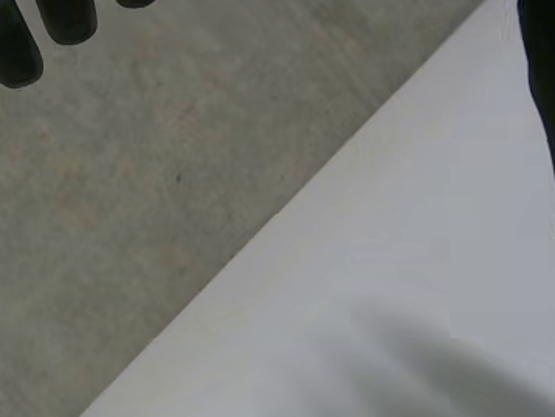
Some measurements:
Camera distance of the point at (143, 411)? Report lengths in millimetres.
about 518 millimeters
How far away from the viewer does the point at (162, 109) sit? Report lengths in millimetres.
about 603 millimeters
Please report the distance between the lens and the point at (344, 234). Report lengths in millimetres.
about 488 millimeters
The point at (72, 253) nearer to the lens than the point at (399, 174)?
no
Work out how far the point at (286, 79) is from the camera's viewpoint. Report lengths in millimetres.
about 634 millimeters
